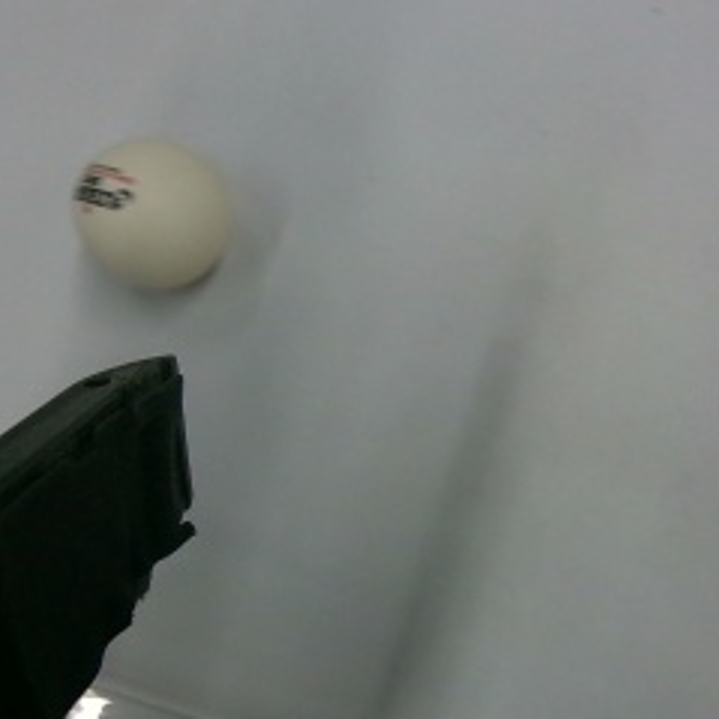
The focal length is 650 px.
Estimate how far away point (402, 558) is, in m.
0.188
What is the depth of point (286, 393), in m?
0.194
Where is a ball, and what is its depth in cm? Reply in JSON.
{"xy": [151, 193], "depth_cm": 16.2}
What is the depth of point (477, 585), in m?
0.187
